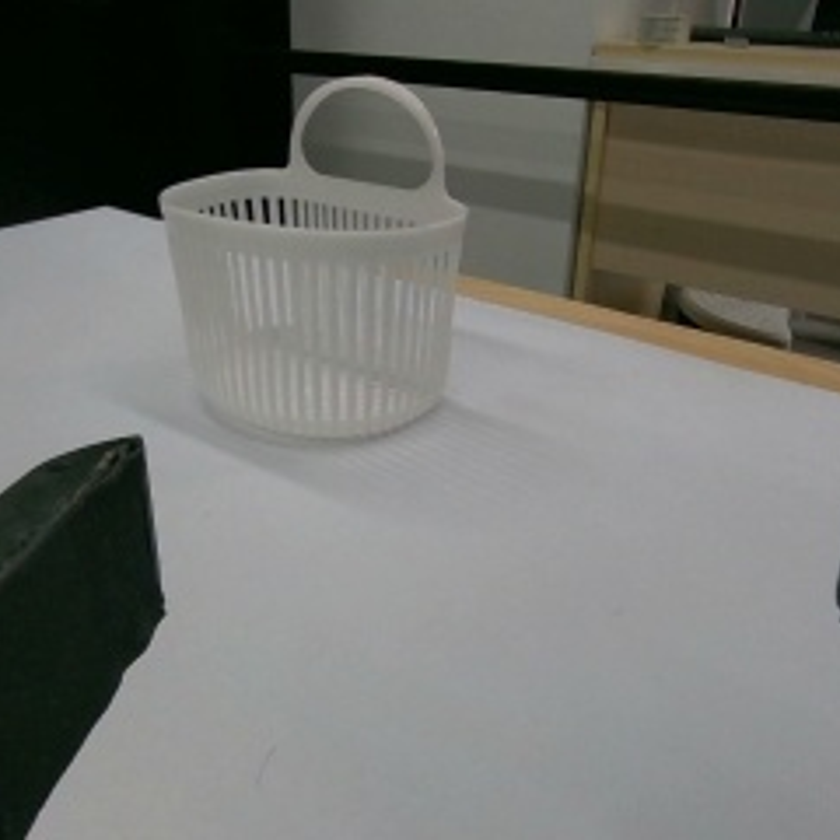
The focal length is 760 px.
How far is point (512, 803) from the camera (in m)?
0.186
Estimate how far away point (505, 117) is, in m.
1.528
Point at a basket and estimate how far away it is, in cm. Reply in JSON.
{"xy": [313, 253], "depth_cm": 29.0}
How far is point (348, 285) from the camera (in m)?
0.299
